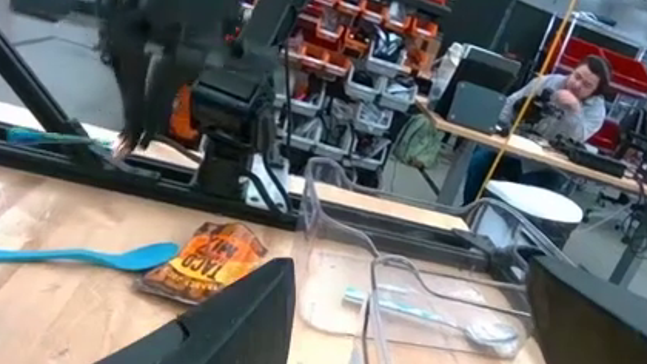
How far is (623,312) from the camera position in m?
0.07

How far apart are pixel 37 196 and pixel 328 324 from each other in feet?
1.03

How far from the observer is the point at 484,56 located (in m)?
2.05

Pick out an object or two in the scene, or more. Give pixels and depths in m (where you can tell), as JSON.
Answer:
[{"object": "teal handle", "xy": [60, 138], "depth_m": 0.536}, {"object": "person", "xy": [567, 87]}]

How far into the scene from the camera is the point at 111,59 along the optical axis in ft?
1.18

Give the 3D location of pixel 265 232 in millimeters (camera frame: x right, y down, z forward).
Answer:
(-65, 58, 576)

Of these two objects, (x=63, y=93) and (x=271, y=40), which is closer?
(x=271, y=40)

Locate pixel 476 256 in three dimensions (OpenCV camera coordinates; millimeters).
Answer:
(199, 97, 629)

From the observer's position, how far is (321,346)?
41.5 cm

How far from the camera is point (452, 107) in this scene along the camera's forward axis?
6.972ft

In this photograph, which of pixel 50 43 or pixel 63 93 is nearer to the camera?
pixel 63 93

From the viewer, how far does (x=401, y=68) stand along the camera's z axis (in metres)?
2.06

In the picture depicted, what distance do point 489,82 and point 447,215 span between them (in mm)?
1492

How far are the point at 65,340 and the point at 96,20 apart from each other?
0.22 meters

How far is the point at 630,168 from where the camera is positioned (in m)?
2.29

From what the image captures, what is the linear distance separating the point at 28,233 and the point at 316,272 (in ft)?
0.84

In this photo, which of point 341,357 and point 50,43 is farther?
point 50,43

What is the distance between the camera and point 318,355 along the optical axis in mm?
403
